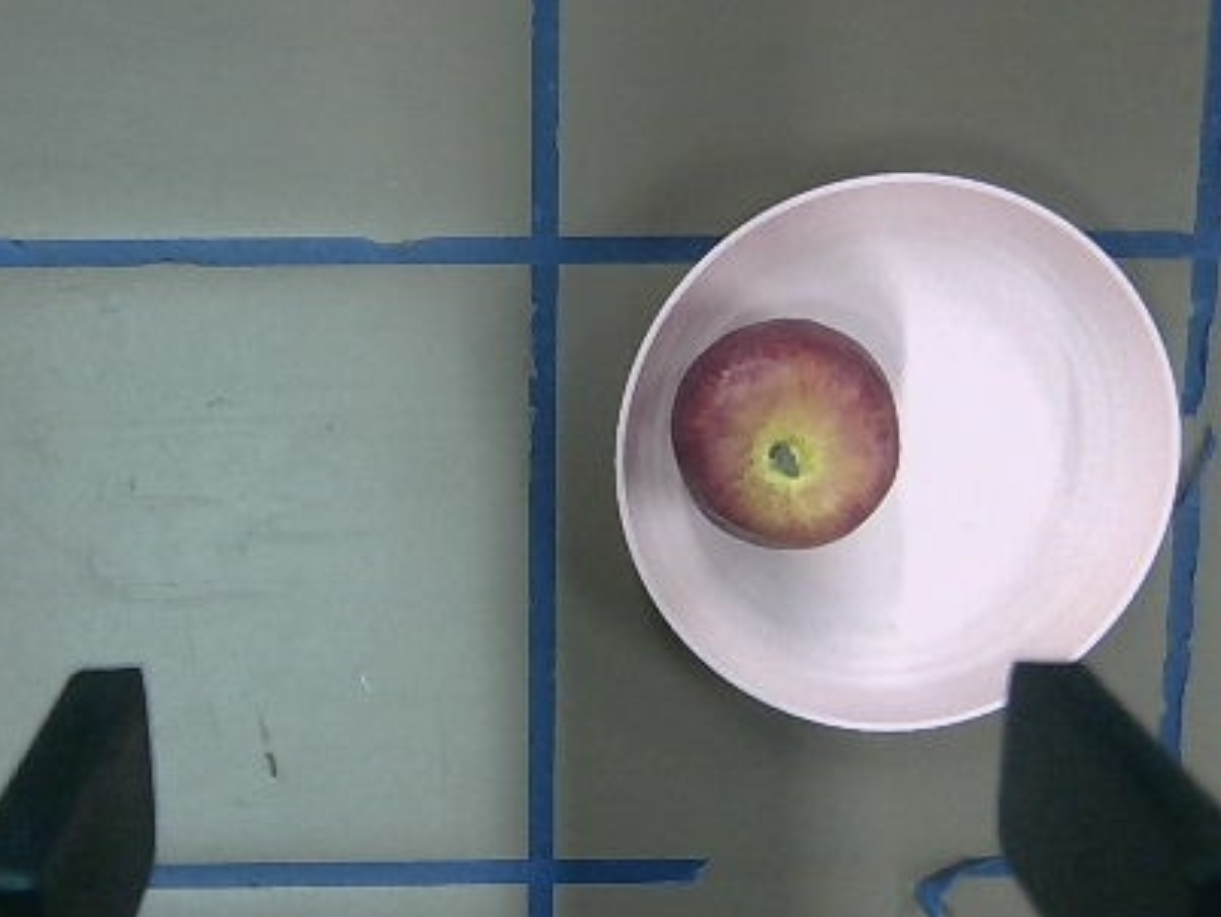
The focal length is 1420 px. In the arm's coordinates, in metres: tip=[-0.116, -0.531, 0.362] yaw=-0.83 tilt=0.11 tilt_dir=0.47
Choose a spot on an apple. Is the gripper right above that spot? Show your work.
Apple: at (782, 420)
Where the gripper would land: (498, 365)
Gap right in the image ~ 0.087 m
Gap up in the image ~ -0.012 m
Image right, in the arm's axes = (cos(yaw), sin(yaw)) = (cos(-0.83), sin(-0.83)) = (0.675, -0.738)
Image up, in the arm's axes = (-sin(yaw), cos(yaw)) = (0.738, 0.675)
Move = gap right * image right + gap up * image up = 0.087 * (0.675, -0.738) + (-0.012) * (0.738, 0.675) = (0.050, -0.072) m
Goal = tip + move = (-0.116, -0.531) + (0.050, -0.072) = (-0.066, -0.603) m
Distance to move = sqrt(0.050**2 + (-0.072)**2) = 0.088 m
Lined up (within 0.02 m)? 0.088 >= 0.02, so no
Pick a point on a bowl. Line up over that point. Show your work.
Bowl: at (1015, 529)
Where the gripper would land: (498, 365)
Gap right in the image ~ 0.188 m
Gap up in the image ~ -0.063 m
Image right, in the arm's axes = (cos(yaw), sin(yaw)) = (cos(-0.83), sin(-0.83)) = (0.675, -0.738)
Image up, in the arm's axes = (-sin(yaw), cos(yaw)) = (0.738, 0.675)
Move = gap right * image right + gap up * image up = 0.188 * (0.675, -0.738) + (-0.063) * (0.738, 0.675) = (0.080, -0.181) m
Goal = tip + move = (-0.116, -0.531) + (0.080, -0.181) = (-0.036, -0.712) m
Distance to move = sqrt(0.080**2 + (-0.181)**2) = 0.198 m
Lined up before moving (within 0.02 m)? 0.198 >= 0.02, so no
